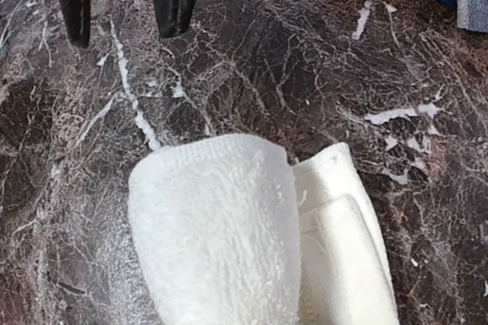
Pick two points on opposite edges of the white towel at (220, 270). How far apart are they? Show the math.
Physical size ≈ 3.9 cm
Opposite edges: (145, 278), (300, 262)
Apparent size = sqrt((300 - 145)^2 + (278 - 262)^2) = 156 px
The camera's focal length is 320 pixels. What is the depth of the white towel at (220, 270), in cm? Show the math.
Distance from the camera = focal length * physical size / apparent size = 320 * 3.9 / 156 = 8.0 cm
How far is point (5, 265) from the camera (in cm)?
14.5
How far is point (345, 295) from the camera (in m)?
0.09
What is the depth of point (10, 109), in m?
0.20
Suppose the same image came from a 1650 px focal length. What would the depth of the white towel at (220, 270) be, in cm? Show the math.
Distance from the camera = focal length * physical size / apparent size = 1650 * 3.9 / 156 = 41.2 cm
